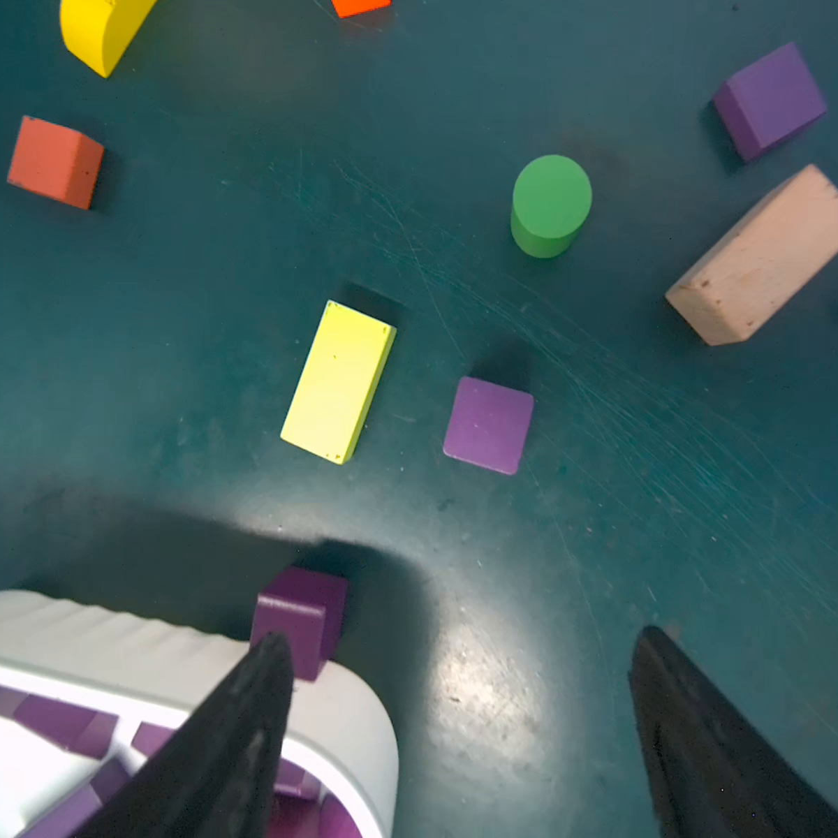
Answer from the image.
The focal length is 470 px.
> I'm trying to aim at the pale wooden block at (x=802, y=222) — tell me the sideways and up/down shift.
12.7 cm to the right / 6.5 cm up.
> For alignment with the stray purple brick at (x=494, y=411), what lateral step should the arm take?
1.6 cm to the right.
> How far forward is the pale wooden block, measured from the fingertips along where the gripper points?
Around 11.9 cm.
